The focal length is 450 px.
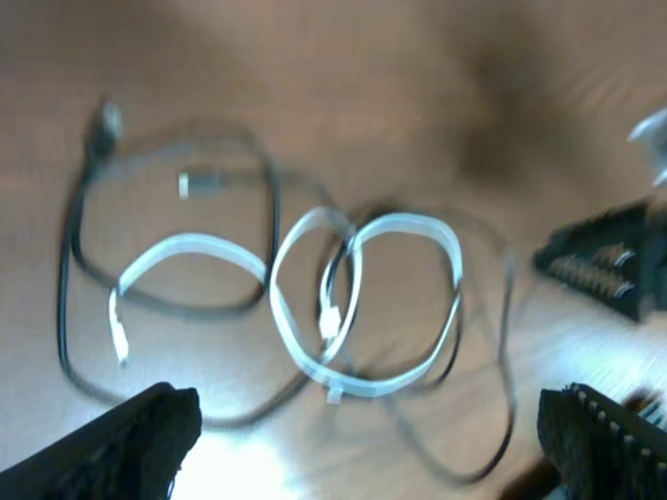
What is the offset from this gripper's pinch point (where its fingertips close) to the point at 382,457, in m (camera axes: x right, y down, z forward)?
(0.035, 0.145, 0.291)

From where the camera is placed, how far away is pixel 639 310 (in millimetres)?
257

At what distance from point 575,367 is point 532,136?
0.27m

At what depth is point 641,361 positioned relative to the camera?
0.57 meters

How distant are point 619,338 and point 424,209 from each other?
0.35 meters

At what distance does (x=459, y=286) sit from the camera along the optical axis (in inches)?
16.97

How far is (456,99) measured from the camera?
0.44 meters

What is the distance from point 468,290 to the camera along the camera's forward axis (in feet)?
1.43

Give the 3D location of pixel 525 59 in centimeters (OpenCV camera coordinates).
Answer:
(21.6, -21.5, 48.9)

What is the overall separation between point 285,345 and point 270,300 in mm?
37

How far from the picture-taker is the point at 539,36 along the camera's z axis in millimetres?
502

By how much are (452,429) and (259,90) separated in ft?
1.14

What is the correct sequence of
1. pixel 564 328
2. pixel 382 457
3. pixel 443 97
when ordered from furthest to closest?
pixel 564 328 > pixel 443 97 > pixel 382 457

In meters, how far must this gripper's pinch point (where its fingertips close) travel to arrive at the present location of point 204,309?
0.25

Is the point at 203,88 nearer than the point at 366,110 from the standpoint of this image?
Yes

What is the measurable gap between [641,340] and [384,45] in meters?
0.51

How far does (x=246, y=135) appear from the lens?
1.125 ft

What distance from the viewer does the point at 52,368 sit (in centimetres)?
28.4

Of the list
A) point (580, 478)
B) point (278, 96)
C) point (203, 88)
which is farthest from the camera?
point (278, 96)

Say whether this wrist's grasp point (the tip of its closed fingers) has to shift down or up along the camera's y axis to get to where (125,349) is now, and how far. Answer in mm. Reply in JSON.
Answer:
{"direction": "down", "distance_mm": 30}

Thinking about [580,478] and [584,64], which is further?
[584,64]

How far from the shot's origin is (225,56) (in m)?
0.34

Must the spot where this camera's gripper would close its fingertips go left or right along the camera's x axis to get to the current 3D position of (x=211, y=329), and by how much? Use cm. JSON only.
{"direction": "left", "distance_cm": 9.2}

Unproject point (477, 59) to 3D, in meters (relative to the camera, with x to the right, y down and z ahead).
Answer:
(0.149, -0.197, 0.453)

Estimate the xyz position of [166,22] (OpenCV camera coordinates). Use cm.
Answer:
(-11.5, -15.7, 32.0)

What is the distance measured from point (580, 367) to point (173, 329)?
1.496 ft

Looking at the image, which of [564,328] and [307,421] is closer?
[307,421]
